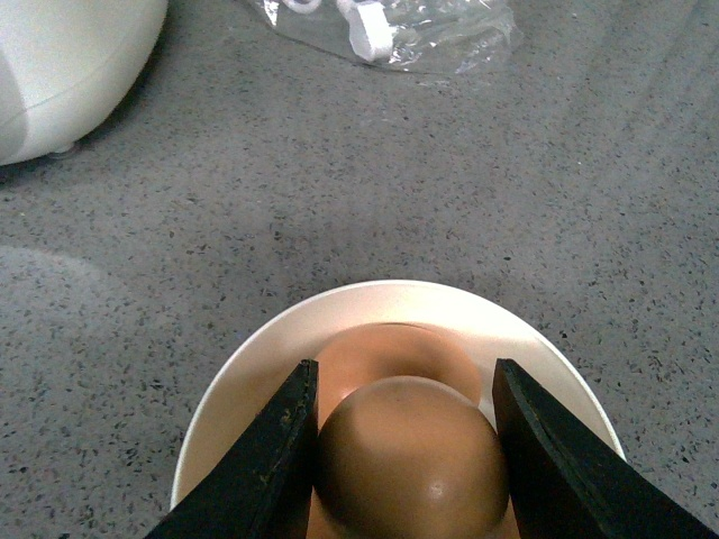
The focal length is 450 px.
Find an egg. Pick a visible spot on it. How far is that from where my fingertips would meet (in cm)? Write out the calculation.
Where the fingertips would meet: at (395, 376), depth ≈ 10.0 cm
Egg: at (410, 459), depth ≈ 7.9 cm
Ahead = object depth - fingertip depth = 7.9 - 10.0 = -2.1 cm
Right of the fingertips ≈ 0.1 cm
Down from the fingertips ≈ 1.0 cm
Distance = sqrt(ahead^2 + right^2 + down^2) = sqrt((-2.1)^2 + 0.1^2 + 1.0^2) = 2.3 cm
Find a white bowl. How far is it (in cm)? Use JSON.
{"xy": [488, 330], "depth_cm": 13.8}
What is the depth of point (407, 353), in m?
0.133
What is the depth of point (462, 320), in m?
0.140
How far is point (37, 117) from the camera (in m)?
0.194
